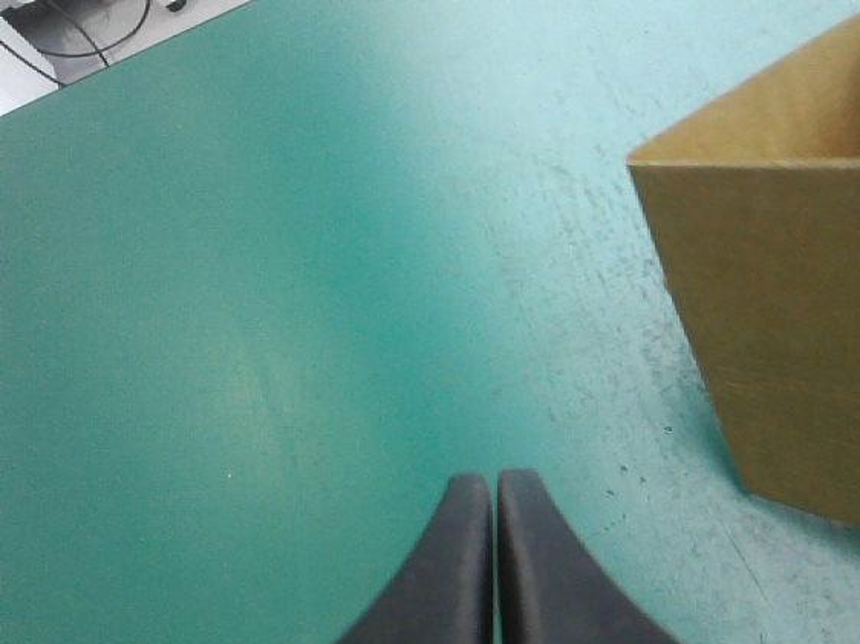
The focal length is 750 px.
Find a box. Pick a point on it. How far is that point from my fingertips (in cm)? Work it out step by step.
Where the fingertips would meet: at (493, 528), depth ≈ 12.0 cm
Box: at (811, 199), depth ≈ 21.6 cm
Forward = object depth - fingertip depth = 21.6 - 12.0 = 9.6 cm
Right of the fingertips ≈ 9.1 cm
Down from the fingertips ≈ -6.8 cm
Straight-line distance = √(forward² + right² + down²) = √(9.6² + 9.1² + (-6.8)²) = 14.9 cm
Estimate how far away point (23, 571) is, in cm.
42.6
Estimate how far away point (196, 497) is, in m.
0.419
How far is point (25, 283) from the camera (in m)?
0.511
